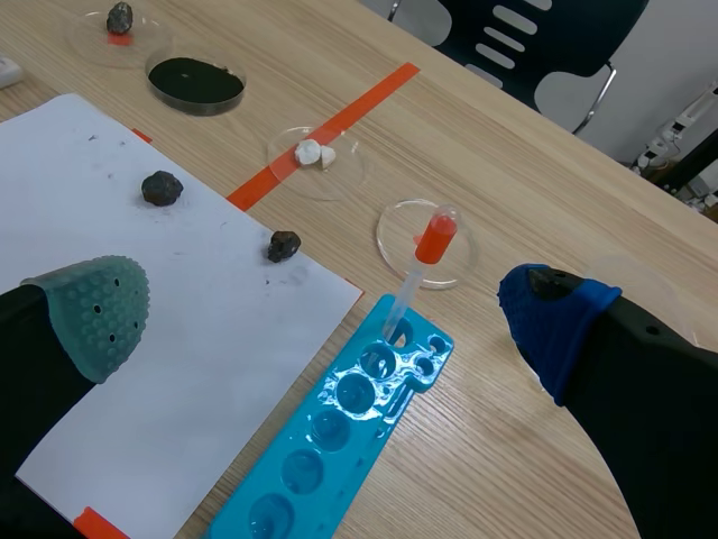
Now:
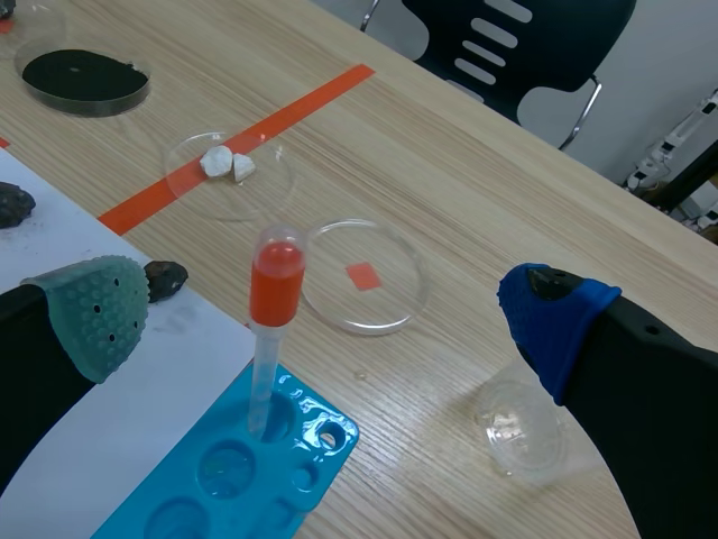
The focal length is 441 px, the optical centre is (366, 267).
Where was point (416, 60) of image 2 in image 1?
[438, 45]
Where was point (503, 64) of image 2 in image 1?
[522, 50]
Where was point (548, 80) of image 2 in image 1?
[565, 65]
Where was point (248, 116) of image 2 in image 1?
[323, 112]
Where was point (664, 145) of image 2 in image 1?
[675, 125]
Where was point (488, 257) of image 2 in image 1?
[522, 230]
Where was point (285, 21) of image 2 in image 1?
[341, 24]
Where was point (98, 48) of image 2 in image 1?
[198, 55]
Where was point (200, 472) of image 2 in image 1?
[361, 362]
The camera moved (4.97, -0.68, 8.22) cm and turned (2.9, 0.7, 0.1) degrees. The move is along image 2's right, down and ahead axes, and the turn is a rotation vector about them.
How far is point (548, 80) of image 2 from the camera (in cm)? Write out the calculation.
Match in image 1: (565, 65)
Lens distortion: small
Corrected for the turn = (565, 65) rotated by (-2.9, -0.7, -0.1) degrees = (554, 92)
Parallax in y = 92 - 80 = 12 px
Pixels from centre = 92 - 267 = -175 px
Depth = (focal length * move down - pixels from centre * move ahead) / parallax = (441 * (-0.68) - (-175) * 8.22) / 12 = (-299.88 - (-1438.5)) / 12 = 1138.62 / 12 = 94.9 cm
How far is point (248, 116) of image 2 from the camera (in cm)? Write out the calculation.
Match in image 1: (323, 112)
Lens distortion: small
Corrected for the turn = (323, 112) rotated by (-2.9, -0.7, -0.1) degrees = (318, 137)
Parallax in x = 318 - 248 = 70 px
Pixels from centre = 318 - 366 = -48 px
Depth = (focal length * move right - pixels from centre * move ahead) / parallax = (441 * 4.97 - (-48) * 8.22) / 70 = (2191.77 - (-394.56)) / 70 = 2586.33 / 70 = 36.9 cm
